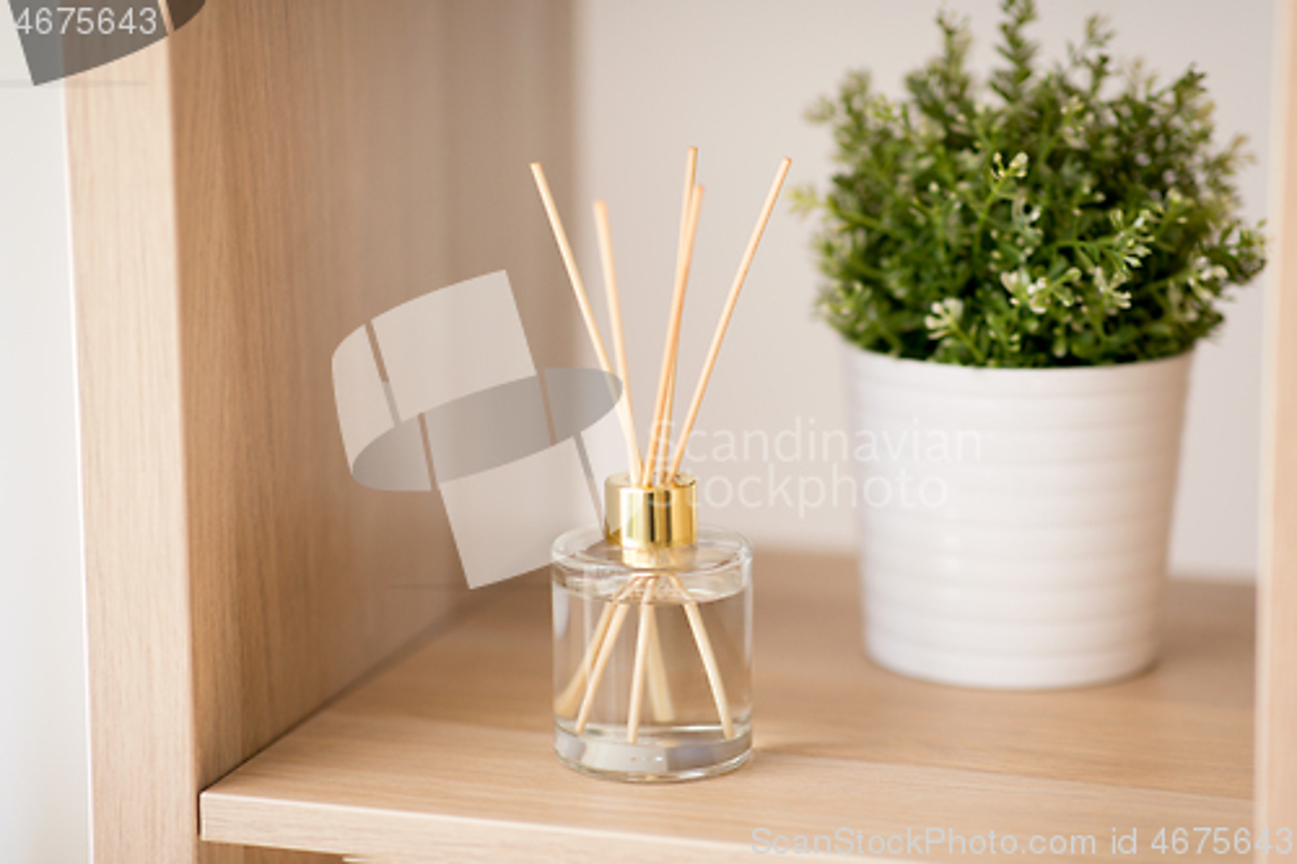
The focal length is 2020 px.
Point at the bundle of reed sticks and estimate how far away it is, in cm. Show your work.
Location: (652, 455)
Edge pixels: (631, 740), (693, 149)
Apparent size = √((693 - 631)² + (740 - 149)²) = 594 px
Actual size ≈ 20.2 cm
Depth = focal length × actual size / apparent size = 2020 × 20.2 / 594 = 68.7 cm
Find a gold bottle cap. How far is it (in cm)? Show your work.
Location: (652, 520)
Edge pixels: (605, 509), (696, 528)
Apparent size = √((696 - 605)² + (528 - 509)²) = 93 px
Actual size ≈ 3.1 cm
Depth = focal length × actual size / apparent size = 2020 × 3.1 / 93 = 67.3 cm
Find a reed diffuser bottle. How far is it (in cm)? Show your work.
Location: (652, 569)
Edge pixels: (652, 777), (693, 149)
Apparent size = √((693 - 652)² + (777 - 149)²) = 629 px
Actual size ≈ 21.3 cm
Depth = focal length × actual size / apparent size = 2020 × 21.3 / 629 = 68.4 cm
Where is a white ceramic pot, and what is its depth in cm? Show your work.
Location: (1015, 517)
Edge pixels: (989, 686), (1036, 369)
Apparent size = √((1036 - 989)² + (686 - 369)²) = 320 px
Actual size ≈ 12.1 cm
Depth = focal length × actual size / apparent size = 2020 × 12.1 / 320 = 76.4 cm
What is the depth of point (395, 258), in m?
0.78
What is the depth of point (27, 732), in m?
0.71
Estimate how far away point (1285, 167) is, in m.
0.55
